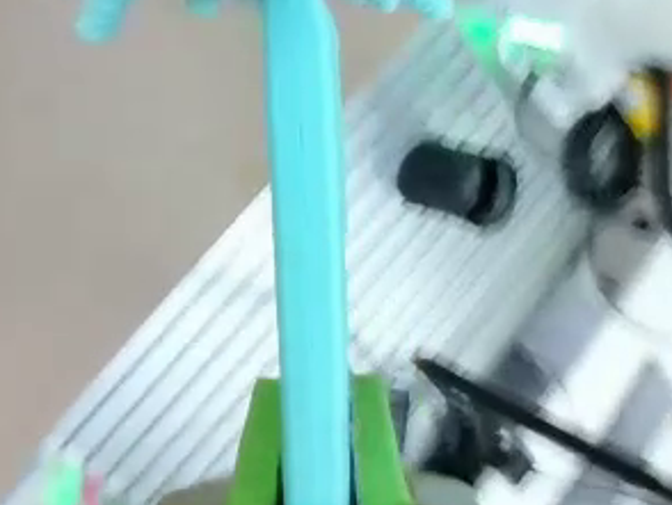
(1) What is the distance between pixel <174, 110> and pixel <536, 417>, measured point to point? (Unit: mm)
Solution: 397 millimeters.
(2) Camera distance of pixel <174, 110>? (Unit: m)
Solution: 0.548 meters.
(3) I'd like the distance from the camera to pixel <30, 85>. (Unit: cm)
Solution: 48.4 centimeters.
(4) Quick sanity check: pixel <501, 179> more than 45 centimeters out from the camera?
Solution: Yes.
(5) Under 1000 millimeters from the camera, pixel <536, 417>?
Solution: Yes.
